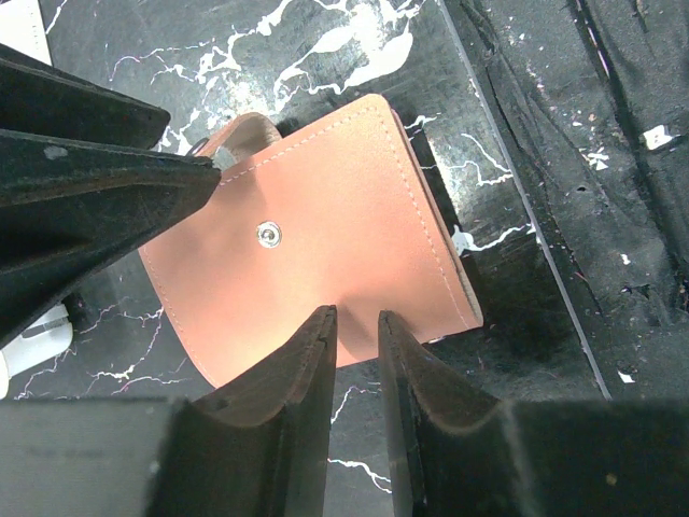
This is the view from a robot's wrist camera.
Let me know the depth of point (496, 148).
It's roughly 5.5 in from the lens.

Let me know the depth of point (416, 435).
It's roughly 2.4 in from the lens.

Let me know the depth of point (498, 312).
It's roughly 5.9 in from the lens.

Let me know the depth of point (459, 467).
It's roughly 1.8 in from the lens.

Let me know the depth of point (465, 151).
It's roughly 5.7 in from the lens.

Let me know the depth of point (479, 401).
It's roughly 3.0 in from the lens.

